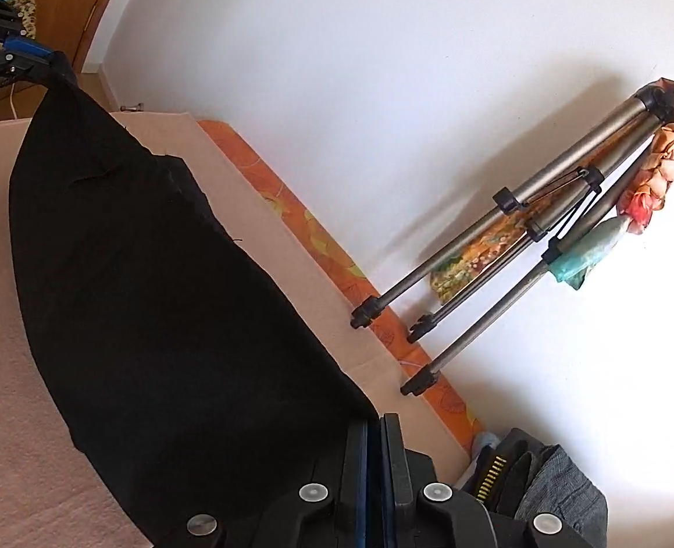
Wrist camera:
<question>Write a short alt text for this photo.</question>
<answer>A robot gripper holds a black cloth above a pink covered surface, with a tripod standing by a white wall.</answer>
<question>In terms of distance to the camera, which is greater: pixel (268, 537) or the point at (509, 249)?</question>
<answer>point at (509, 249)</answer>
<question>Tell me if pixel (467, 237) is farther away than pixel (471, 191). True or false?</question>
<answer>False.</answer>
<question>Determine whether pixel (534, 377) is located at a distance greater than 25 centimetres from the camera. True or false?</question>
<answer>True.</answer>
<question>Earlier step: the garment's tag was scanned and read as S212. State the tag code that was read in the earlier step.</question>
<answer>S212</answer>
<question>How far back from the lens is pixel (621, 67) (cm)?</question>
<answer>32.5</answer>
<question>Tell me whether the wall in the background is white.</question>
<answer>Yes, the wall in the background is white.</answer>
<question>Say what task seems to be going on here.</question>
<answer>A piece of black fabric is being held at two ends, apparently to spread or fold it.</answer>
